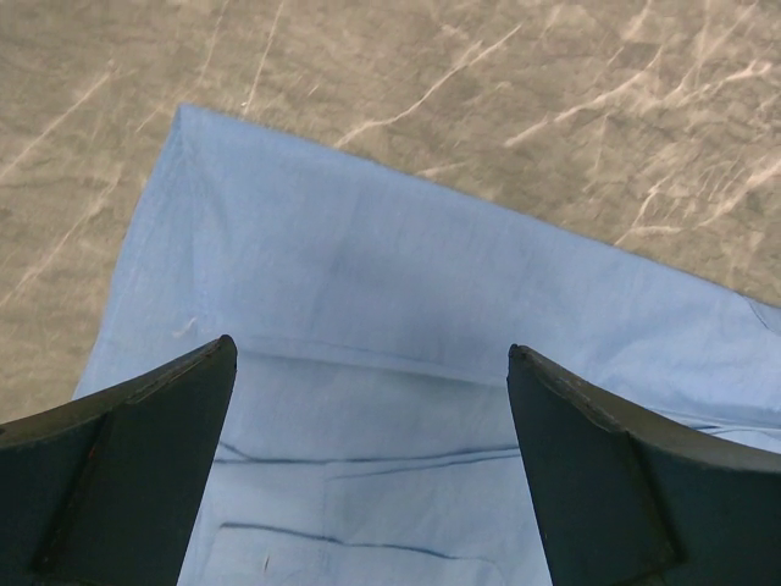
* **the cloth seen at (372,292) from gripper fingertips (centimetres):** 8.6
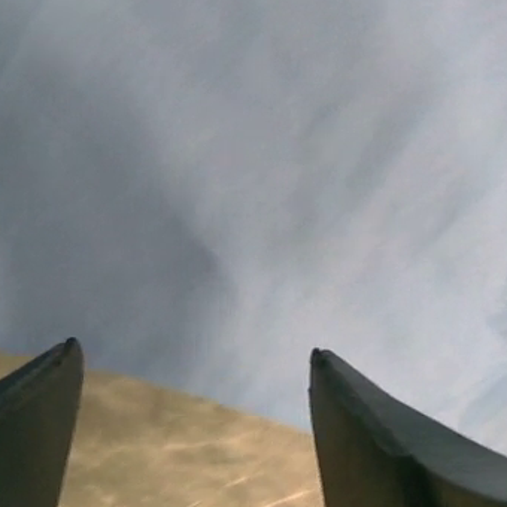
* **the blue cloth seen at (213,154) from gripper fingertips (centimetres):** 6.7
